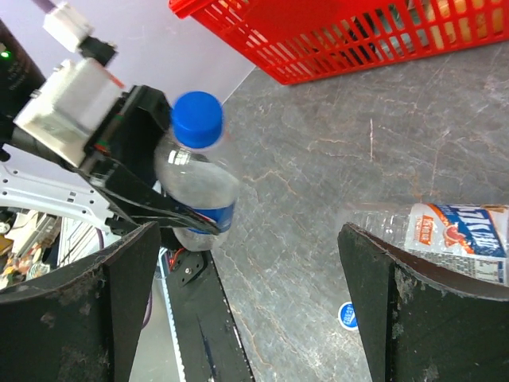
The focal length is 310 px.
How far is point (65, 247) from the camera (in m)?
1.022
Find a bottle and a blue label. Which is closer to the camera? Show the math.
Bottle: at (196, 158), depth ≈ 20.6 cm
Blue label: at (472, 222), depth ≈ 24.7 cm
Comparison: 20.6 < 24.7
Answer: bottle
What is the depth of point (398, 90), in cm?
42.2
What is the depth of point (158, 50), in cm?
67.2
